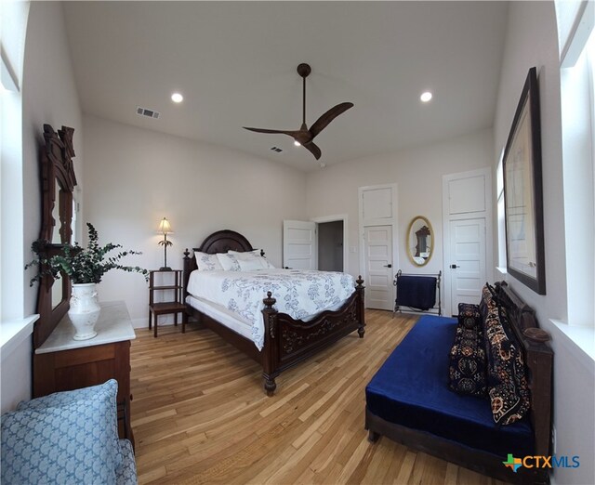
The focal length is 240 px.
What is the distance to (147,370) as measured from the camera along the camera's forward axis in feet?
8.37

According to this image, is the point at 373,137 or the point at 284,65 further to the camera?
the point at 373,137

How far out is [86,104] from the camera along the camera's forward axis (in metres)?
3.37

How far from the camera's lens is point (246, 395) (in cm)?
211

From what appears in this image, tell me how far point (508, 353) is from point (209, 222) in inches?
176

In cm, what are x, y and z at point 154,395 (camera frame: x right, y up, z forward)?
(-124, -133, 211)

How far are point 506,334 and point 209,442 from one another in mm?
1977

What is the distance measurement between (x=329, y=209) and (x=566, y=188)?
16.5ft

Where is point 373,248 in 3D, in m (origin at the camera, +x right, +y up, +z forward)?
(1.63, -0.13, 5.23)

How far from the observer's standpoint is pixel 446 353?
1.89m

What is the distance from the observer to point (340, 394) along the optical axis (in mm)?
2104

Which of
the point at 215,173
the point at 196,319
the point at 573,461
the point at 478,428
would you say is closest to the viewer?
the point at 573,461

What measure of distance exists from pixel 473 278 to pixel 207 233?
190 inches

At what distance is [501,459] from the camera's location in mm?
1165

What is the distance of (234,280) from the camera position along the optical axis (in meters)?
2.91

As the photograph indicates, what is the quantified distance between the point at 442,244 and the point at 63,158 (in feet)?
17.0

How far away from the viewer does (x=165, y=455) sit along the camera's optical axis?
1484 mm

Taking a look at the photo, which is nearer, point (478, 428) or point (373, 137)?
point (478, 428)

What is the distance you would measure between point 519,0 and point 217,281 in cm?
375

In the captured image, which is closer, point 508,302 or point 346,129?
point 508,302

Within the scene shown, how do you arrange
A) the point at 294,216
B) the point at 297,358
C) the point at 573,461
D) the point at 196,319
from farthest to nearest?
the point at 294,216 > the point at 196,319 > the point at 297,358 > the point at 573,461

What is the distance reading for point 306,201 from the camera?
21.2 feet

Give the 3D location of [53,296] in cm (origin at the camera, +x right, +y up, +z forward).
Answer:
(-158, -35, 157)
